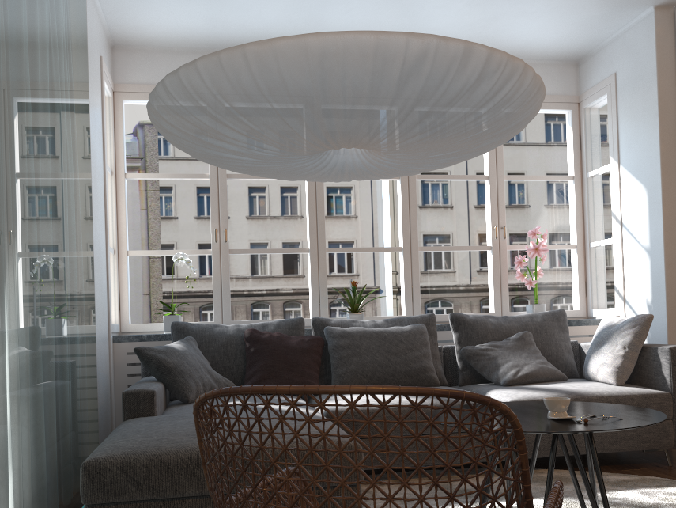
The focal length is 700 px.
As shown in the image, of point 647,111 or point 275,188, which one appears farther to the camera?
point 275,188

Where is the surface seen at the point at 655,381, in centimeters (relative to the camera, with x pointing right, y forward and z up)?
(178, 388, -71)

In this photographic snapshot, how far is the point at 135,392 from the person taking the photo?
3.22 m

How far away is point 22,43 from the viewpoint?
8.41 feet

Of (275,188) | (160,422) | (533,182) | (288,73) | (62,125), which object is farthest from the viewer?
(275,188)

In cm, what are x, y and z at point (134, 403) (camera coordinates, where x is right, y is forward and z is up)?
(-95, 321, -69)

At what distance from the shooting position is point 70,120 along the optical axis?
3381mm

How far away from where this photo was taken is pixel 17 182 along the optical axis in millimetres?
2401

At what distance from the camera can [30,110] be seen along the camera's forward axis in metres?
2.62

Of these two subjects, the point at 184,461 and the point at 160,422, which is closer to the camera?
the point at 184,461

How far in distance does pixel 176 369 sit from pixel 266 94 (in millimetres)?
2018

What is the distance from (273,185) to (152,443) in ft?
193

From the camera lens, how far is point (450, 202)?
181ft

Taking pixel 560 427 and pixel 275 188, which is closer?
pixel 560 427

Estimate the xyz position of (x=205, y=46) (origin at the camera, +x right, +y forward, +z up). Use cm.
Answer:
(-92, 499, 143)

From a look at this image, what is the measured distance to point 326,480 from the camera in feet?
4.00

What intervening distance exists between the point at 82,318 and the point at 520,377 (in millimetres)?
2435

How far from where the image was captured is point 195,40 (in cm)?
490

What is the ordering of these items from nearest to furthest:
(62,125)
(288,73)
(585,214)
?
(288,73) < (62,125) < (585,214)

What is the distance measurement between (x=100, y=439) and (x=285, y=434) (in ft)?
9.47

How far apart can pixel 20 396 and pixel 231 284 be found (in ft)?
193

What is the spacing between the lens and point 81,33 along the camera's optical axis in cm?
378

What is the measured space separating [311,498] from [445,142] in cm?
132
